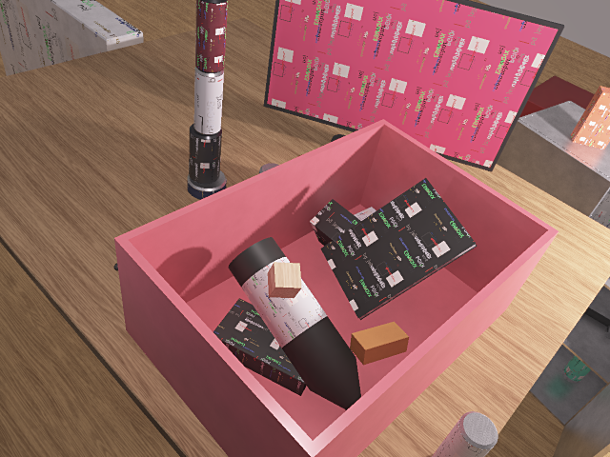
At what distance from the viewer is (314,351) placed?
0.79m

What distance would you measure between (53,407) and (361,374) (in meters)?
1.14

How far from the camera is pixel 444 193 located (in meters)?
1.03

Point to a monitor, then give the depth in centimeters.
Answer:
(410, 69), 115.5 centimeters

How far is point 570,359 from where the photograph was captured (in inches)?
79.88

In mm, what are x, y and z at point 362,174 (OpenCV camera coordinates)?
(124, -116, 1140)

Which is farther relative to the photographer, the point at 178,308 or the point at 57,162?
the point at 57,162

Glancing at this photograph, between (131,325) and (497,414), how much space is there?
62.1 cm

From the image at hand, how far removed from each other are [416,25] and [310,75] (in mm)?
264

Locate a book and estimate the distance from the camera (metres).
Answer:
(396,248), 0.937 metres

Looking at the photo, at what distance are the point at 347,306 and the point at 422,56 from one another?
1.829 ft

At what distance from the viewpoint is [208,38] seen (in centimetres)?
91.8

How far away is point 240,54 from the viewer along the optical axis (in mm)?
1667

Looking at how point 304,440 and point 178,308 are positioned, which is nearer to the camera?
point 304,440

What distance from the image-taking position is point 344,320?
3.188 ft

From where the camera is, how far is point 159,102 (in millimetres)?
1401

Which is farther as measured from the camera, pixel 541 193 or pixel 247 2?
pixel 247 2

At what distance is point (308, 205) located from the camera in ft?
3.44

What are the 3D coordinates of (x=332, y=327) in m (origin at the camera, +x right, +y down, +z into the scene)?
(0.042, 0.154, 0.820)
